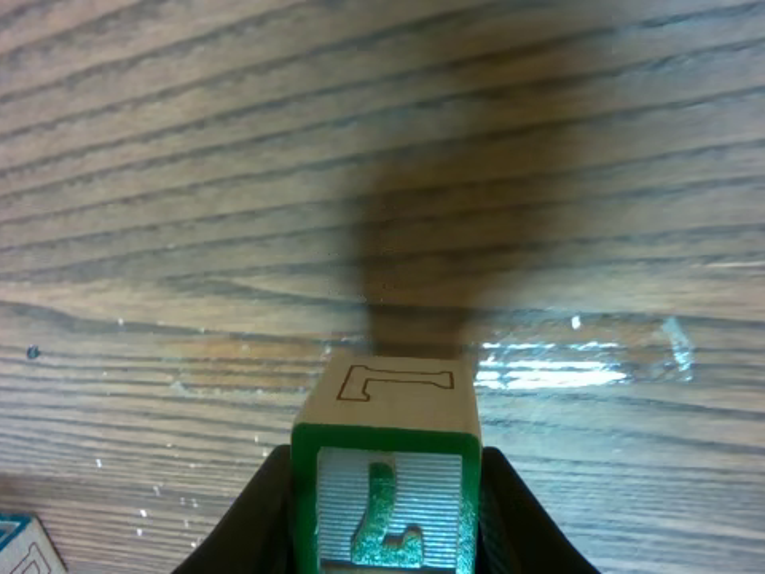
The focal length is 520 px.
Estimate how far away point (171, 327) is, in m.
0.135
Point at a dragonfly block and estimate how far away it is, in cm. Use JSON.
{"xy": [384, 432], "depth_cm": 8.0}
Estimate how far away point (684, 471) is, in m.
0.123
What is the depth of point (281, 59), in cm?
10.2
